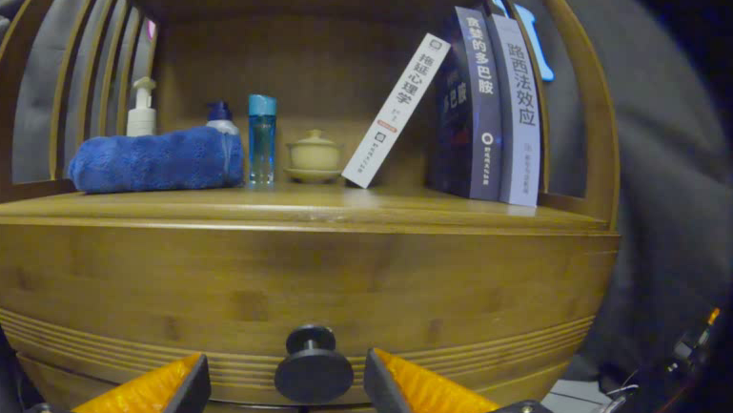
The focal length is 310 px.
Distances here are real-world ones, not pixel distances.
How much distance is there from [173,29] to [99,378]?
2.092 feet

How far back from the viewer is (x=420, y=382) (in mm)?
108

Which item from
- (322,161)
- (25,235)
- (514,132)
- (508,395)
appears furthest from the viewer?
(322,161)

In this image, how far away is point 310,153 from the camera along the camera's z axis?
0.400m

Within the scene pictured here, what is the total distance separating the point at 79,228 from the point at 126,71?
37.2cm

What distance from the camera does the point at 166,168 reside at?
0.766 feet

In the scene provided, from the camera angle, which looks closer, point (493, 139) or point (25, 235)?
point (25, 235)

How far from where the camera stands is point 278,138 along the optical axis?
0.495 metres

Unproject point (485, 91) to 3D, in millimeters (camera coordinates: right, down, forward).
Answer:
(137, -144, 303)

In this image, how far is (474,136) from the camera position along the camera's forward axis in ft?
1.019

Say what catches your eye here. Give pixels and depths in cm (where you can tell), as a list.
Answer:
- wooden cabinet [293, 265]: 15.1 cm
- round drawer knob [314, 365]: 12.0 cm
- white pump bottle [141, 108]: 34.7 cm
- white book [396, 111]: 35.3 cm
- tabletop [293, 206]: 16.3 cm
- upright clear blue bottle [261, 139]

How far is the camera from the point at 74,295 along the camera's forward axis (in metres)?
0.119

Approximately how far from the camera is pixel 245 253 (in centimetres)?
14.5

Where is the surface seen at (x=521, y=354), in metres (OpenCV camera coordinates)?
(0.129, 0.121, 0.194)

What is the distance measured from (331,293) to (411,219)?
0.063m

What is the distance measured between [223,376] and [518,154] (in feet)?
1.072

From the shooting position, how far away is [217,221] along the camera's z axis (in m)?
0.147

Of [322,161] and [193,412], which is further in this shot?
[322,161]
